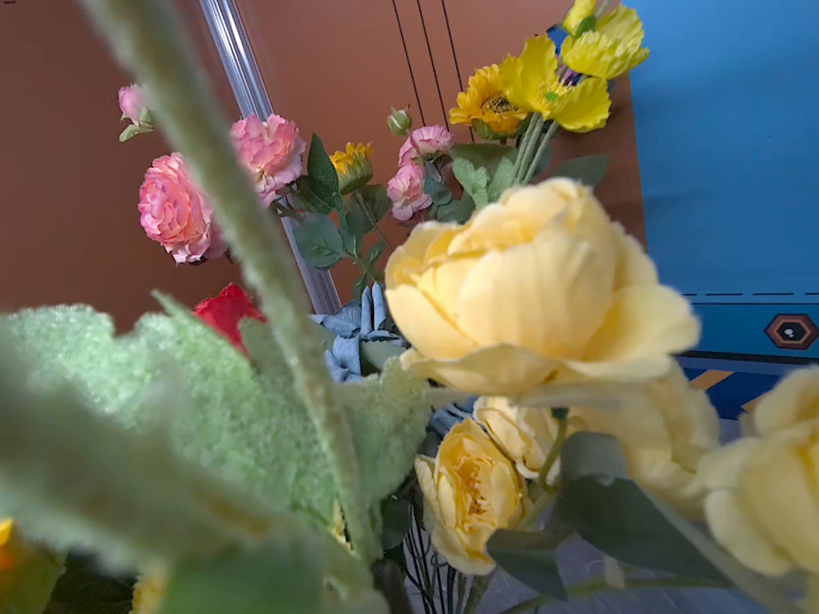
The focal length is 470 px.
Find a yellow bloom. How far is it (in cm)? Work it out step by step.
Location: (531, 301)
Endpoints: (400, 329), (654, 266)
Size in pixels = √((654 - 400)² + (329 - 266)²) = 262 px
Real size ≈ 5.6 cm
Depth = focal length · real size / size in pixels = 470 · 5.6 / 262 = 10.0 cm
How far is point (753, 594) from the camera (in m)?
0.091
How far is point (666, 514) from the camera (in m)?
0.102
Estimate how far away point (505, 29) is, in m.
0.587
